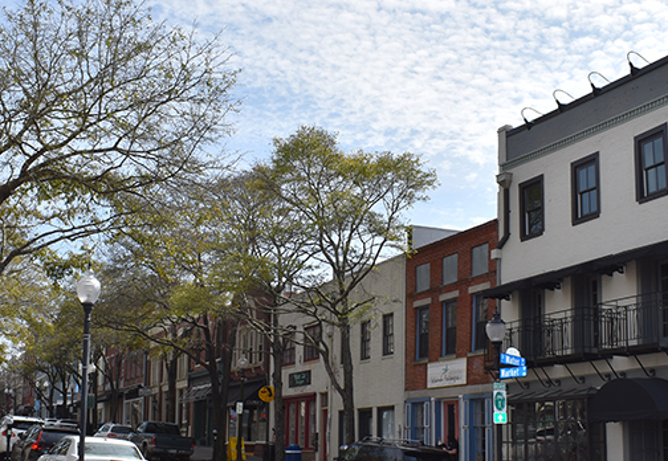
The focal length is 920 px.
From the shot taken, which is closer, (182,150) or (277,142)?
(182,150)

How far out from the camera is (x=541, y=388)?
23885 millimetres

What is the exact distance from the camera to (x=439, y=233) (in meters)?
35.8

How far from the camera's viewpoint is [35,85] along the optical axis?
58.3ft

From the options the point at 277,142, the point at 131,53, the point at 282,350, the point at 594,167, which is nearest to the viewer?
the point at 131,53

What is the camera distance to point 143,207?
18900mm

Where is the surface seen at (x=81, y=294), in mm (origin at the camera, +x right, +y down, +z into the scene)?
(-4699, 1195, 16958)

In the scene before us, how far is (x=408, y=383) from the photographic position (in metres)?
31.2

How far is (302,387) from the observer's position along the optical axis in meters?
39.8

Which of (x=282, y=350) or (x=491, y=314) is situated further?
(x=282, y=350)

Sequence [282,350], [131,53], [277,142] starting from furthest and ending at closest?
[282,350] → [277,142] → [131,53]

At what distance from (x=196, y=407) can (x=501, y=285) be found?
3364 cm

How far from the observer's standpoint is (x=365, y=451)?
68.6 feet

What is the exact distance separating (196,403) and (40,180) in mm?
38321

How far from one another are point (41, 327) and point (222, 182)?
62.3ft

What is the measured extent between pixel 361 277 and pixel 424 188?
134 inches

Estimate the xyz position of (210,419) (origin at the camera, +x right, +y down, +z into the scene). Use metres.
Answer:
(-7.04, 10.74, 51.86)

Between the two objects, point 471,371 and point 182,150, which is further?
point 471,371

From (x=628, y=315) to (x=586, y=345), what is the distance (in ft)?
4.97

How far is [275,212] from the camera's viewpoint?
95.8 feet

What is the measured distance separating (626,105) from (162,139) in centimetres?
1137

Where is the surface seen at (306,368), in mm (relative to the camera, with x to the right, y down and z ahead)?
(-1177, 5991, 39706)

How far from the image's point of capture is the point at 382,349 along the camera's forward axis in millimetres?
33471
